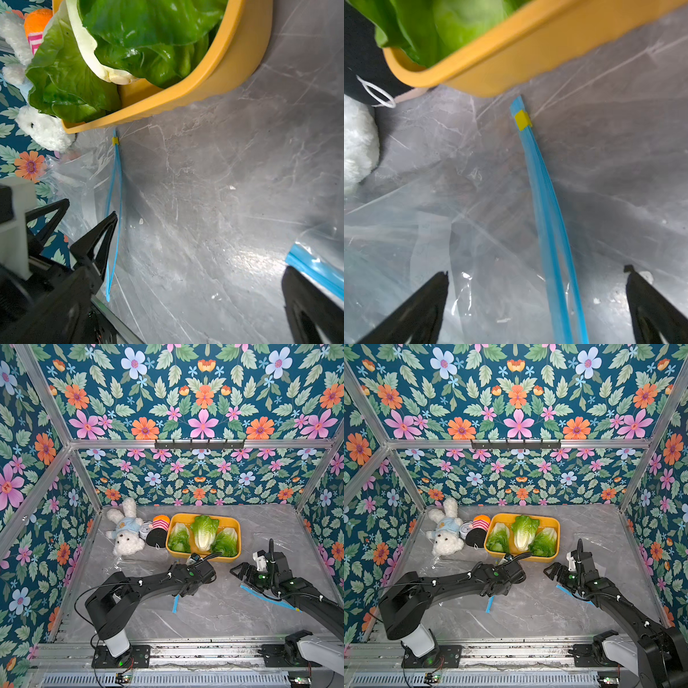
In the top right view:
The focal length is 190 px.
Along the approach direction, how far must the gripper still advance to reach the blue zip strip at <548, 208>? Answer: 2.4 inches
